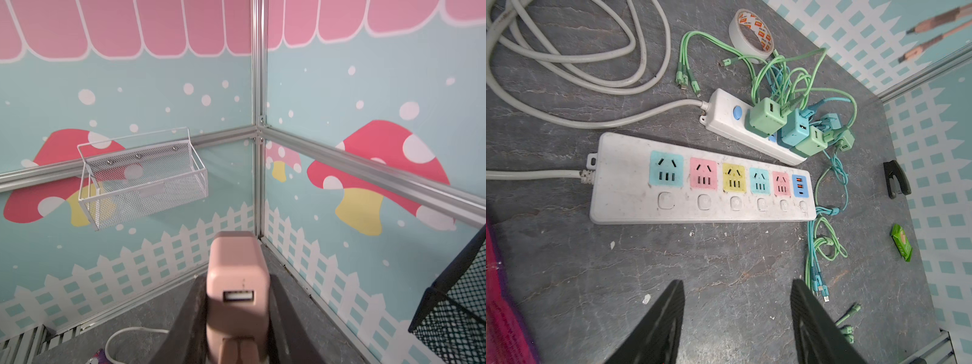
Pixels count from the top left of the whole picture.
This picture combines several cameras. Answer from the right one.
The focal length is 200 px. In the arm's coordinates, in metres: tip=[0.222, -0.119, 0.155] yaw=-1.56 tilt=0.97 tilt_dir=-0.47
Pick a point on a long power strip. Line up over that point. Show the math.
Long power strip: at (623, 176)
Where the gripper would land: (656, 273)
Offset right in the image ≈ -0.047 m
Offset up in the image ≈ 0.080 m
Image right, in the arm's axes = (cos(yaw), sin(yaw)) = (cos(-1.56), sin(-1.56)) = (0.011, -1.000)
Image up, in the arm's axes = (-sin(yaw), cos(yaw)) = (1.000, 0.011)
Move = offset right × image right + offset up × image up = -0.047 × (0.011, -1.000) + 0.080 × (1.000, 0.011) = (0.079, 0.048) m
Goal = tip + move = (0.222, -0.119) + (0.079, 0.048) = (0.301, -0.071) m
Length of the move = √(0.079² + 0.048²) = 0.092 m
Lined up before moving (within 0.02 m)? 0.092 ≥ 0.02, so no
